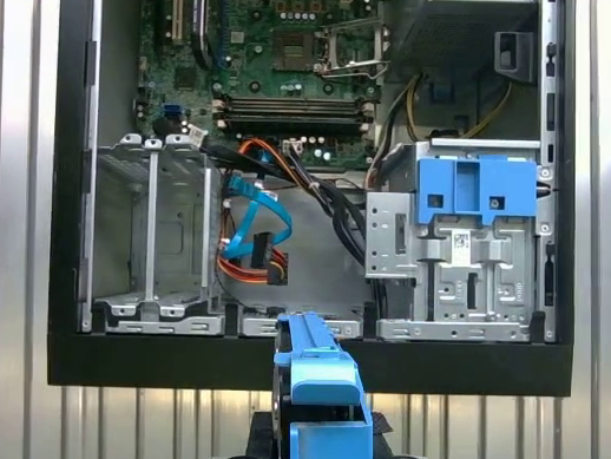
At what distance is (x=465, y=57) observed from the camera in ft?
1.449

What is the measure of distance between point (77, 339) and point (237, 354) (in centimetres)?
10.9

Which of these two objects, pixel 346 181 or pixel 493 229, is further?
pixel 346 181

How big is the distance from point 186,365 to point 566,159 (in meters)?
0.294

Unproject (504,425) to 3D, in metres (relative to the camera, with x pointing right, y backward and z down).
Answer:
(0.209, -0.487, 0.206)

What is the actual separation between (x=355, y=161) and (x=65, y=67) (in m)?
0.274

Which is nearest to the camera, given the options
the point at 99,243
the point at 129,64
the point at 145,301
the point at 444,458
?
the point at 145,301

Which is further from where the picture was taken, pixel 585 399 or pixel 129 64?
pixel 585 399

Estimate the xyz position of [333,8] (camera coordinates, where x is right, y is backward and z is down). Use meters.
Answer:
(0.028, -0.492, -0.226)

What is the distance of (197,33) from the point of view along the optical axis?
16.25 inches

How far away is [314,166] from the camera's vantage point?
0.481m

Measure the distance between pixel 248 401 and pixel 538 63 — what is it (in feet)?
1.301

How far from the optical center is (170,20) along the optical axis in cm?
47.7

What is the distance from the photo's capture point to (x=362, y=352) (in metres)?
0.314

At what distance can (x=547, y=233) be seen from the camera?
33.1 centimetres

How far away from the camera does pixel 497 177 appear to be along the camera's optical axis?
32.9 cm

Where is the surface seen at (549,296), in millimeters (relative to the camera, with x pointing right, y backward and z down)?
(169, -328, 47)

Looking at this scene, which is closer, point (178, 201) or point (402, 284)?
point (402, 284)

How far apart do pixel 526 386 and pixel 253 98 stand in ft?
1.152

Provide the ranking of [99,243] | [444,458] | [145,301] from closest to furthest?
[145,301] → [99,243] → [444,458]

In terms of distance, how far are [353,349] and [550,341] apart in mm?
138

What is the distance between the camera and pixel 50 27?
49.9 centimetres

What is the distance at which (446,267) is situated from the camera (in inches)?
13.03
